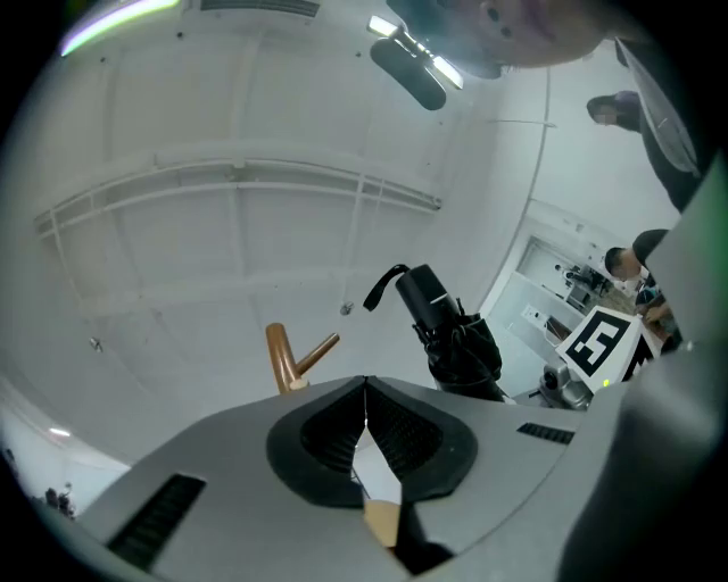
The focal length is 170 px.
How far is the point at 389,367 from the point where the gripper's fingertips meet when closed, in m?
4.402

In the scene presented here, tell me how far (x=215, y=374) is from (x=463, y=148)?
17.824ft

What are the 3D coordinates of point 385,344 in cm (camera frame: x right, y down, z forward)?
(52.3, 127.8, 403.8)

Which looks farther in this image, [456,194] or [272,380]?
[272,380]

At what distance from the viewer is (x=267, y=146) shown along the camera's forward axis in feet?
3.709

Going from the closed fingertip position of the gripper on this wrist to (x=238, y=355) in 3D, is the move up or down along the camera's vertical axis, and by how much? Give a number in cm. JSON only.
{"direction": "down", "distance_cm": 98.6}

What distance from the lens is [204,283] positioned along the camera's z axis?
5.333ft

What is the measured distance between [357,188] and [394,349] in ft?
10.955

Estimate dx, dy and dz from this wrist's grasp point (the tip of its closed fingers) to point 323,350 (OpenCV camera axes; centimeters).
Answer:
(-6.2, 2.6, 11.2)

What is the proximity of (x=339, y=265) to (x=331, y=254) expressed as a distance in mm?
220

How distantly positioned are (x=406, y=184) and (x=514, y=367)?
468.3cm

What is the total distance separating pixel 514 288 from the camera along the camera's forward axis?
3136mm

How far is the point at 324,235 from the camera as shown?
6.843 feet

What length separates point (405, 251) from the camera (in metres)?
2.875

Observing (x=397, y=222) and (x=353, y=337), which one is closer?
(x=397, y=222)

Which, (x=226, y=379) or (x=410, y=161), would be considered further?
(x=226, y=379)

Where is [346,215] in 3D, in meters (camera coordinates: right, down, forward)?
(-0.216, -0.977, 2.059)

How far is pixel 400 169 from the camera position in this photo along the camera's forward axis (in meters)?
1.892

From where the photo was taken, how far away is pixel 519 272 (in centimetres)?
307.8

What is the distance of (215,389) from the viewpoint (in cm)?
239.1

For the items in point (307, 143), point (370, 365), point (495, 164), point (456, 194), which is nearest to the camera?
point (307, 143)

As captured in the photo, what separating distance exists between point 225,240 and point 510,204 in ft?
11.122

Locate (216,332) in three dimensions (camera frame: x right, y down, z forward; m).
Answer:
(-2.127, 0.584, 2.015)

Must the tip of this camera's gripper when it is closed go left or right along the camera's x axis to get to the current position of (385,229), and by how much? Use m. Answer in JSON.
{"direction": "right", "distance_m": 0.309}

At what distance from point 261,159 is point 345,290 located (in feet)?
6.639

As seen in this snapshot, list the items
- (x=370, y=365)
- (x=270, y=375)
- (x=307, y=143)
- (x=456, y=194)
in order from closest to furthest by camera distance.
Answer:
(x=307, y=143), (x=456, y=194), (x=270, y=375), (x=370, y=365)

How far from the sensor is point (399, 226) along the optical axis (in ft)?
8.270
